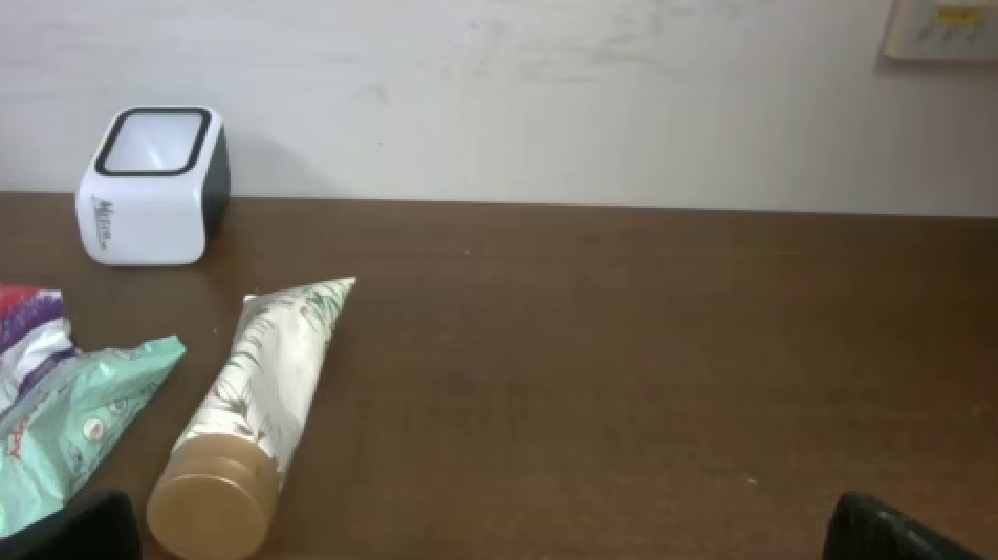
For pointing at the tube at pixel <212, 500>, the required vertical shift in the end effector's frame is down.
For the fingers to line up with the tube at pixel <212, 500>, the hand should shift 10.5 centimetres to the left.
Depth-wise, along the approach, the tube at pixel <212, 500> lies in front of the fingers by 13.6 centimetres.
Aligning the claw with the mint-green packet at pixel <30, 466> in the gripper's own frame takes 18.5 centimetres to the left and 11.6 centimetres down.
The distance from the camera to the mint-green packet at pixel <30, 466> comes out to 28.0 centimetres.
